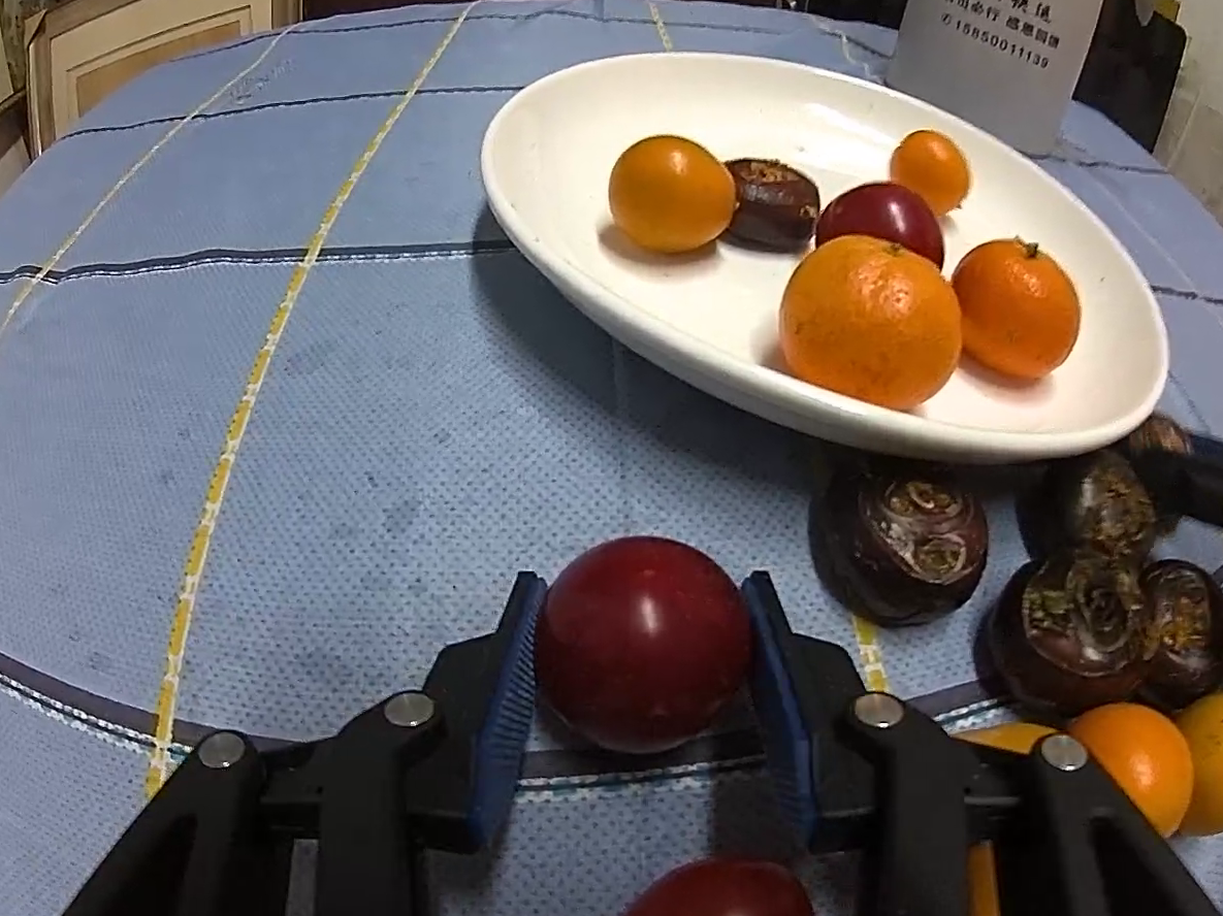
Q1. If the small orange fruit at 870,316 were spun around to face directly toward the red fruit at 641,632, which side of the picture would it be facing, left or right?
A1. left

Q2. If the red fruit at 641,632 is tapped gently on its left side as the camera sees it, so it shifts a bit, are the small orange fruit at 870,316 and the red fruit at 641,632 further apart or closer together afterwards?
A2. closer together

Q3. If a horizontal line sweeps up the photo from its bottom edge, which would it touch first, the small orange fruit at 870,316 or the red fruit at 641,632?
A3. the red fruit

